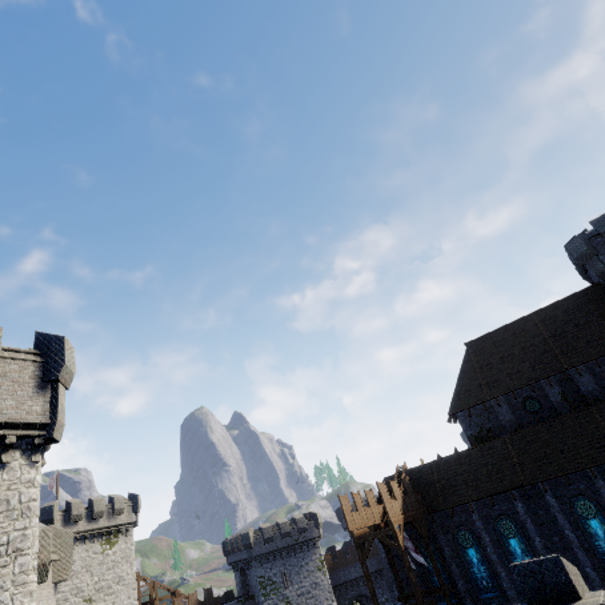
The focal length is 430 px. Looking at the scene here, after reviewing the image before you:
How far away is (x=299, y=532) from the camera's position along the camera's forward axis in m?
61.8

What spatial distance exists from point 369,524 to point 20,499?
2516 cm

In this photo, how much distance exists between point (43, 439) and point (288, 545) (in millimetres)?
53158

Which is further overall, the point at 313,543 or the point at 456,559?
the point at 313,543

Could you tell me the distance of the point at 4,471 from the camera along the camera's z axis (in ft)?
46.3

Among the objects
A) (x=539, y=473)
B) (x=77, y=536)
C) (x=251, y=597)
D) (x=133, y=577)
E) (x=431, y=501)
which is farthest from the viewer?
(x=251, y=597)

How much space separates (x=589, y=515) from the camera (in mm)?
30177

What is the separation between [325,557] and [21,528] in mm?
59403

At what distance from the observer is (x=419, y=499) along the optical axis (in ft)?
112

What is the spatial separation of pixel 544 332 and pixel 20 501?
37.2 meters

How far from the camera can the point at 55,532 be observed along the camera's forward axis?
20096mm

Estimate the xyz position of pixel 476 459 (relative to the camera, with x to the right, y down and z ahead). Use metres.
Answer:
(12.69, 11.34, 35.04)

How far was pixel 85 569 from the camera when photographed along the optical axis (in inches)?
1758

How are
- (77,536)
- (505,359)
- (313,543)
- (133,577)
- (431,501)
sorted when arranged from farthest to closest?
(313,543) → (133,577) → (77,536) → (505,359) → (431,501)

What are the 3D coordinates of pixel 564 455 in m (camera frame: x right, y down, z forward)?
(16.94, 9.69, 31.39)

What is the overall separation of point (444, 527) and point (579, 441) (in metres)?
11.1

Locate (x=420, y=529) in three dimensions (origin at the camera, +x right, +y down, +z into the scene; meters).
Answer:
(7.71, 15.12, 32.00)

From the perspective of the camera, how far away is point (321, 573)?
6128 centimetres

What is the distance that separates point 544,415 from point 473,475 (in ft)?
22.8

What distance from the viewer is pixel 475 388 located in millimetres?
38178

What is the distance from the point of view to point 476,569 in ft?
108

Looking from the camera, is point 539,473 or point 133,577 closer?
point 539,473
